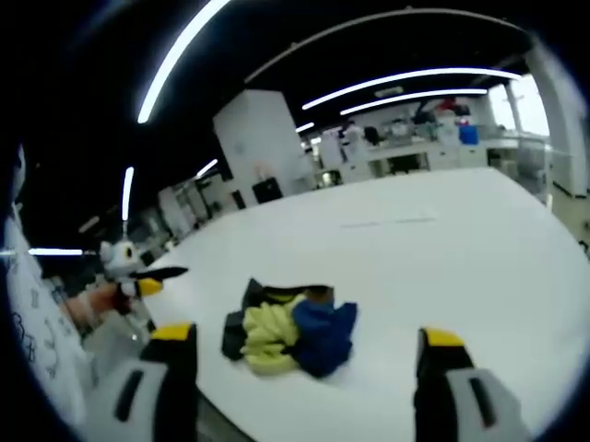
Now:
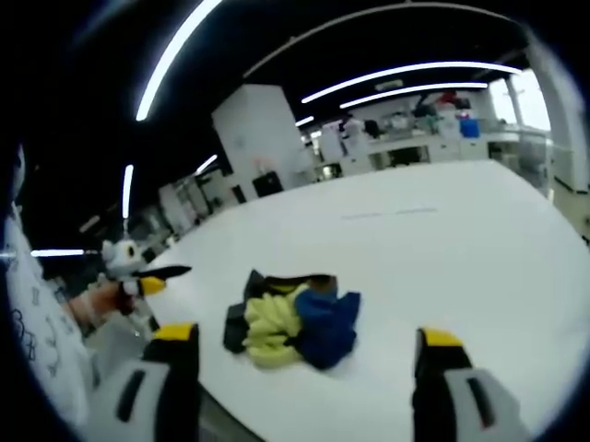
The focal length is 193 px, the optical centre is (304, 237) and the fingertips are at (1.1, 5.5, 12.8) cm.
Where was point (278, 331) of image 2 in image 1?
[276, 339]
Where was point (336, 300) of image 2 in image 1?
[333, 311]
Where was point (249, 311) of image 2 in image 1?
[247, 320]
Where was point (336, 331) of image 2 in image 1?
[333, 340]
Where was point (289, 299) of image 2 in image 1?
[287, 309]
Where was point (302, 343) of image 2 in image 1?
[300, 352]
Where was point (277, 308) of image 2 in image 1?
[275, 318]
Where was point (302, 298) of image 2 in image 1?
[300, 309]
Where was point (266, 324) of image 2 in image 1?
[264, 333]
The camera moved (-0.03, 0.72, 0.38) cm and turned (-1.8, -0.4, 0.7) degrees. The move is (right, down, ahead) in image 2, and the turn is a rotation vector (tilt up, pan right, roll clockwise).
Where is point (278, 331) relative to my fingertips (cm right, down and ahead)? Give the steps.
Same point in image 1: (276, 339)
Lens distortion: too large to triangulate
Depth ≈ 24.9 cm
Right of the camera ≈ -3.6 cm
Down from the camera ≈ 13.2 cm
Offset = (right, down, depth) - fingertips = (-3.6, 13.2, 24.9) - (1.1, 5.5, 12.8) = (-4.7, 7.7, 12.1) cm
Is that point where the fingertips would close? no
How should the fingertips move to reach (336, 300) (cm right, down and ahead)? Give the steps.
Same point in image 1: (333, 311)
Lens distortion: small
Corrected for the turn = (333, 311) rotated by (1.8, 0.4, -0.7) degrees = (335, 304)
Disparity in y = 304 - 300 = 4 px, too small to triangulate
Depth ≈ 24.0 cm
Right of the camera ≈ 4.2 cm
Down from the camera ≈ 8.2 cm
Offset = (right, down, depth) - fingertips = (4.2, 8.2, 24.0) - (1.1, 5.5, 12.8) = (3.1, 2.7, 11.2) cm
Is that point where the fingertips would close? no
